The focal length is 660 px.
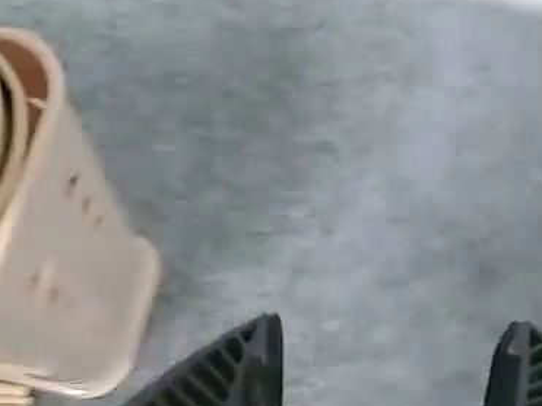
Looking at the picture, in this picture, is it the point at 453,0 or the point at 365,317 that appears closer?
the point at 365,317

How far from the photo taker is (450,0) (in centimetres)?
35.1

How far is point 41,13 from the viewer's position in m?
0.34

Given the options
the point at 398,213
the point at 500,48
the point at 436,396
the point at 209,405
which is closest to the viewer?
the point at 209,405

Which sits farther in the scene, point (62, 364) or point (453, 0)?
point (453, 0)

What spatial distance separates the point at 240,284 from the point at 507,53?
0.18 meters

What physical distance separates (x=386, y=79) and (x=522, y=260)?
113mm

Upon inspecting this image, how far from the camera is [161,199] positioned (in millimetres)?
313

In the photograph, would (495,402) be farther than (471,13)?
No

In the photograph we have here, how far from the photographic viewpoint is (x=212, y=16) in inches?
13.62

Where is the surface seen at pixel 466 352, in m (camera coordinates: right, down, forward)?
(0.088, 0.068, 0.289)

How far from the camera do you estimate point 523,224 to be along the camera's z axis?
309 millimetres

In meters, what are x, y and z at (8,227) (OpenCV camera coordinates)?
(-0.053, 0.005, 0.141)

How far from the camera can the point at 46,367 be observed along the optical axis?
20.7 centimetres

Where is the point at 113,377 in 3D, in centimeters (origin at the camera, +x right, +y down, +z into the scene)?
(-6.5, 7.2, 27.6)

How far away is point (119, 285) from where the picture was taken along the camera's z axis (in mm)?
247

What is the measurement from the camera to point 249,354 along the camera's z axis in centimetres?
11.5

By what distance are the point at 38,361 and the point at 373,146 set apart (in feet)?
0.61

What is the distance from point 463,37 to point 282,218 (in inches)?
5.47

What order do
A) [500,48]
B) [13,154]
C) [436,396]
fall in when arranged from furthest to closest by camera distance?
1. [500,48]
2. [436,396]
3. [13,154]

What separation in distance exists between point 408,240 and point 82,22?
195 mm

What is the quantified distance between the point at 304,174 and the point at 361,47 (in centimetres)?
7.7

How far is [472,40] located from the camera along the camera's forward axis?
13.50 inches
